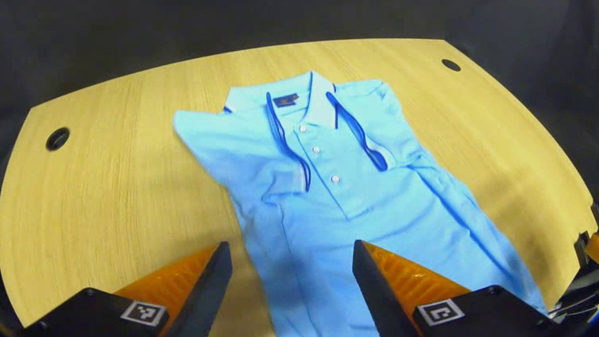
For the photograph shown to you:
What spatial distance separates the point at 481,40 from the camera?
0.504m

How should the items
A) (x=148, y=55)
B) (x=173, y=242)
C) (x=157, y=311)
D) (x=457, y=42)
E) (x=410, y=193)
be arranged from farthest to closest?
(x=457, y=42) → (x=148, y=55) → (x=410, y=193) → (x=173, y=242) → (x=157, y=311)

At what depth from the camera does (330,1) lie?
0.373m

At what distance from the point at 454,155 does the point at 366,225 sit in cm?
20.2

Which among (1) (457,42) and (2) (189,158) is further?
(1) (457,42)

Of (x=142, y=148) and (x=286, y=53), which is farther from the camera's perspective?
(x=286, y=53)

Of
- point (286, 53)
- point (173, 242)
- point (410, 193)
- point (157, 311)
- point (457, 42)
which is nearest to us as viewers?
point (157, 311)

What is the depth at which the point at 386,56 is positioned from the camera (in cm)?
48.9

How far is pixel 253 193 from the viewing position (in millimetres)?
264

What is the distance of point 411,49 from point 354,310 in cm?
63.7

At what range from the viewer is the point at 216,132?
299mm

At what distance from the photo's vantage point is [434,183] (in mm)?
295

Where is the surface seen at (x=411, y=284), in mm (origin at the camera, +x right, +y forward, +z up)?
(51, 97, -61)

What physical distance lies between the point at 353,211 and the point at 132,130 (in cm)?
32.5

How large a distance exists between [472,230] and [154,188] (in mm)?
392

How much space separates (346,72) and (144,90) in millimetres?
366

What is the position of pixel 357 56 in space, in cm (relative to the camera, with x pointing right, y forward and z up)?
(12.4, 47.0, 26.0)

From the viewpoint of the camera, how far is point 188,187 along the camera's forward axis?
0.896 feet

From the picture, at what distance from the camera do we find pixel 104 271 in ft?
0.643

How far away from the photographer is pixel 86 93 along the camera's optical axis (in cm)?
34.0

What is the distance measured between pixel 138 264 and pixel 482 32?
92.2cm

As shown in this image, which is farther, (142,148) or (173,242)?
(142,148)

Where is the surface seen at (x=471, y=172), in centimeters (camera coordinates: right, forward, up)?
(26.2, 32.4, -1.3)
